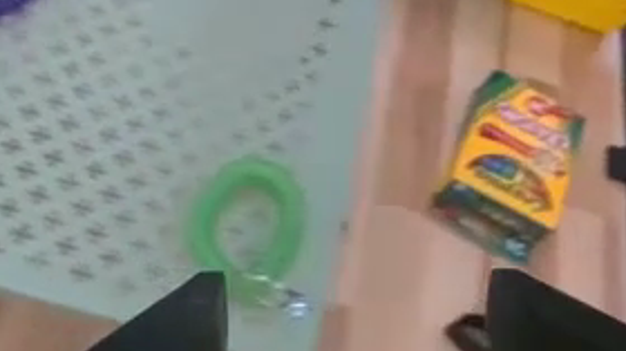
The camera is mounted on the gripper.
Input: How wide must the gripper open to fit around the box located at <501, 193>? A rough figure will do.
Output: Approximately 75 mm.
